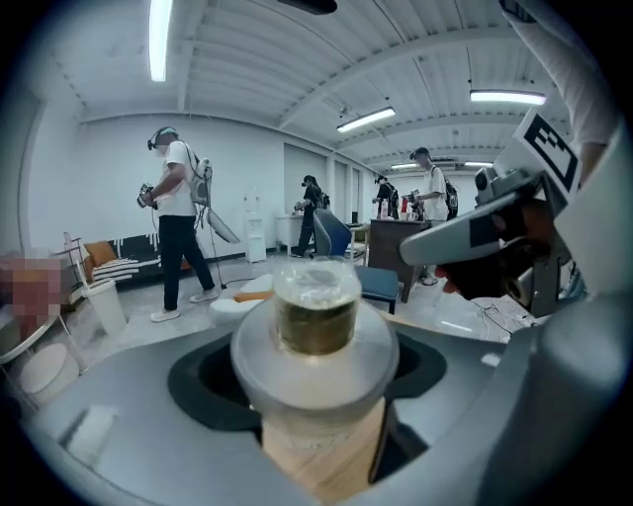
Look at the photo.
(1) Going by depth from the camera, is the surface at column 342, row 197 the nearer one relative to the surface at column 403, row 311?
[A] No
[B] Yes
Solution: A
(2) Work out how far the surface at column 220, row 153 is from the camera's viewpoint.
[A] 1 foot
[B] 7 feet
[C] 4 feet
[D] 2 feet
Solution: B
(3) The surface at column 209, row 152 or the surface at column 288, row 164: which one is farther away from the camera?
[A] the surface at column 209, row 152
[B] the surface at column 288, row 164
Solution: B
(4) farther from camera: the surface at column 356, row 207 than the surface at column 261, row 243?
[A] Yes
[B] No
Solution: A
